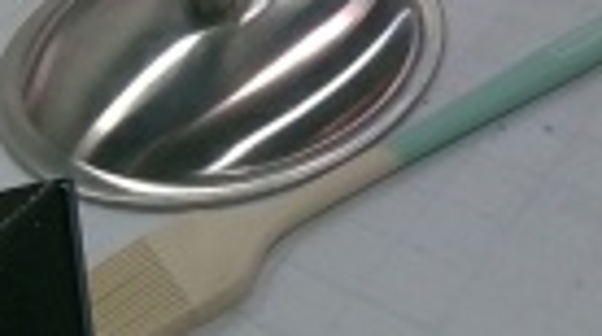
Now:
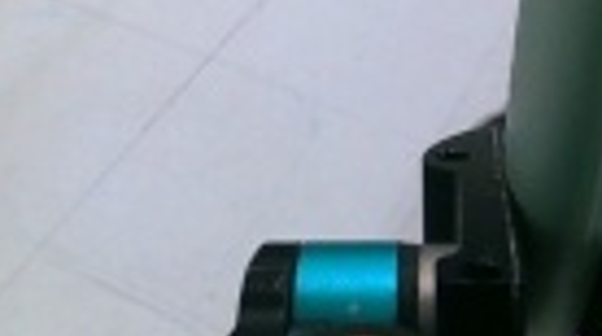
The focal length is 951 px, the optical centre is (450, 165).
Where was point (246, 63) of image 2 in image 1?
out of view
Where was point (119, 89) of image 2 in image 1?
out of view
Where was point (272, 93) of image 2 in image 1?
out of view
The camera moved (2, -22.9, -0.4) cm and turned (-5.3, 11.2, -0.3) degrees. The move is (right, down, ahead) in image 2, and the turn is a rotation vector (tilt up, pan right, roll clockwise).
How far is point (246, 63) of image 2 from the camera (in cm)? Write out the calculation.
Match in image 1: out of view, so can't triangulate
Depth by eye ≈ 47.6 cm
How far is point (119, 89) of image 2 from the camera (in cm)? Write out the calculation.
Match in image 1: out of view, so can't triangulate
Depth by eye ≈ 45.7 cm
